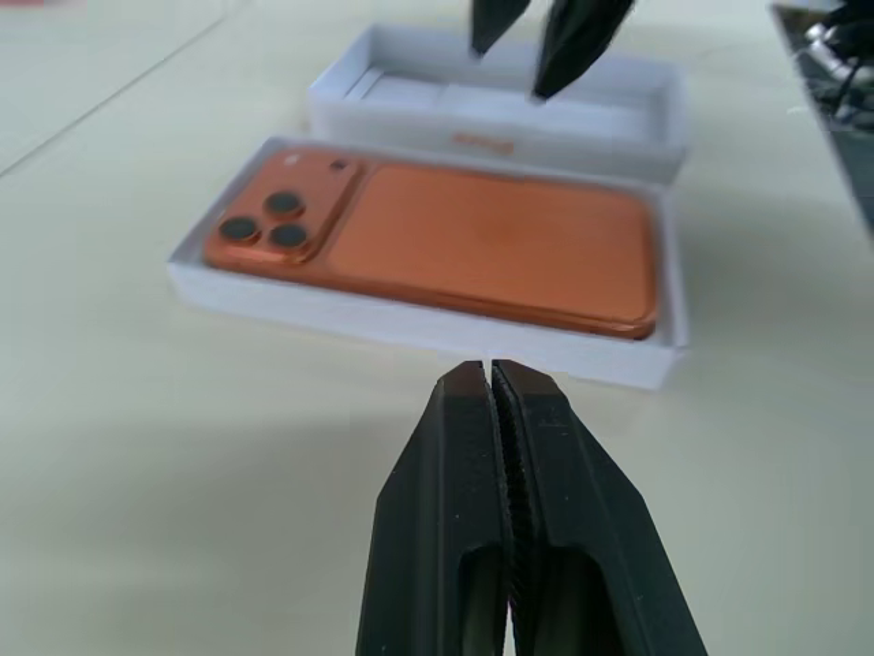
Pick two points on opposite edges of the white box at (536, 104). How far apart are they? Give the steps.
Actual size ≈ 19.5 cm
Edge pixels: (320, 77), (686, 124)
Size in the image = √((686 − 320)² + (124 − 77)²) = 369 px
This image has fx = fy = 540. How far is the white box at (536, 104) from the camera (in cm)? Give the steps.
Depth = focal length × actual size ÷ size in the image = 540 × 19.5 ÷ 369 = 28.5 cm
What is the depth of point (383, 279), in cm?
18.1
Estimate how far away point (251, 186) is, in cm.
20.8
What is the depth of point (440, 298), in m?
0.177
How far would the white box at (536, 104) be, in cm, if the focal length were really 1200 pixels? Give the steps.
Depth = focal length × actual size ÷ size in the image = 1200 × 19.5 ÷ 369 = 63.4 cm
